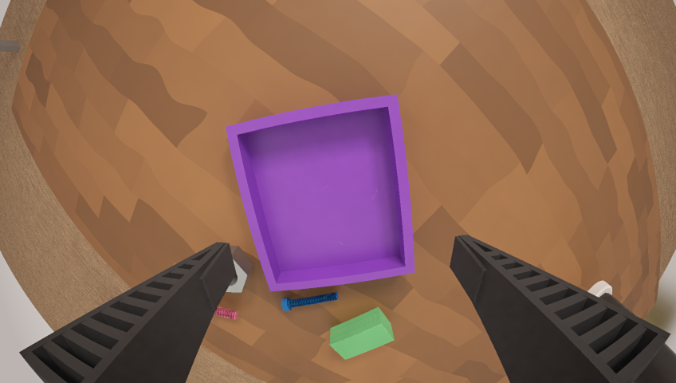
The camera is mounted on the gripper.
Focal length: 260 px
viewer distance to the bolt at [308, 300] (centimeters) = 22.6
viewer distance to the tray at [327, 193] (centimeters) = 20.4
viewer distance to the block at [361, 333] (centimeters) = 21.5
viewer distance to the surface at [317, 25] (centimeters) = 17.2
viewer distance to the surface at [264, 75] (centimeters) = 18.3
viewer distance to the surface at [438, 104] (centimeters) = 18.7
